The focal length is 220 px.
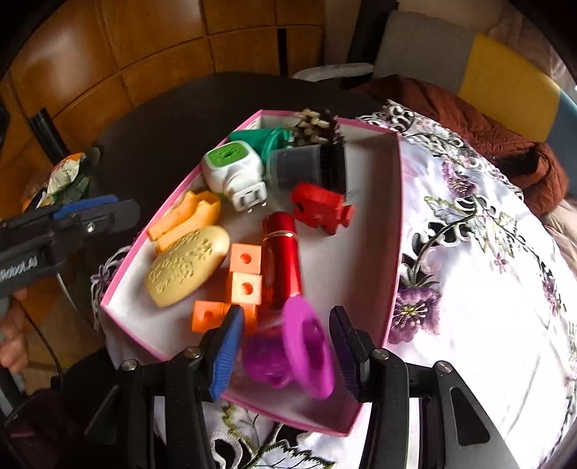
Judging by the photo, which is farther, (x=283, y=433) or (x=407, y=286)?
(x=407, y=286)

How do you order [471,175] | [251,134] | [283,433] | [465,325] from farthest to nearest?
[471,175] → [251,134] → [465,325] → [283,433]

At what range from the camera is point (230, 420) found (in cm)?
11.1

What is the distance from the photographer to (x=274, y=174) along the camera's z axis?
17.1 centimetres

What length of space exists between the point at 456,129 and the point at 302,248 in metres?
0.559

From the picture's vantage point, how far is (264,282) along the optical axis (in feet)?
0.455

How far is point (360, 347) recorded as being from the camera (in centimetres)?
8.2

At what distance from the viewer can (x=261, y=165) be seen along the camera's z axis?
18.0 cm

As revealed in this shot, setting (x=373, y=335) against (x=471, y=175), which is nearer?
(x=373, y=335)

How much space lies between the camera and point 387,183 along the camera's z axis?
0.675 ft

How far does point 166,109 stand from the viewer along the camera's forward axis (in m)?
0.401

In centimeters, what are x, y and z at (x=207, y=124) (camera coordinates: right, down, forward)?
(-13.4, -21.6, 31.2)

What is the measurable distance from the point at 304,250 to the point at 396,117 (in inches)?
11.35

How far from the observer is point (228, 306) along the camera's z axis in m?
0.129

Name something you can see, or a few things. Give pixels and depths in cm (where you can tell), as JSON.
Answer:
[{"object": "green-topped white plug-in", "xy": [233, 164], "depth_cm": 16.9}, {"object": "pink-edged box", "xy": [395, 202], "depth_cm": 17.1}, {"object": "red metal tube", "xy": [281, 253], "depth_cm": 14.0}, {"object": "red block", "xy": [319, 207], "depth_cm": 15.8}, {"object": "cream oval case", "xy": [188, 265], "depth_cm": 13.8}, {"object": "floral cloth", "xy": [480, 274]}]

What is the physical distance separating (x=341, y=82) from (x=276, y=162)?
0.799 metres

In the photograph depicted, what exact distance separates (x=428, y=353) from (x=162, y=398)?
0.597 feet

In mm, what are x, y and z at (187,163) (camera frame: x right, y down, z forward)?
(-130, -115, 251)
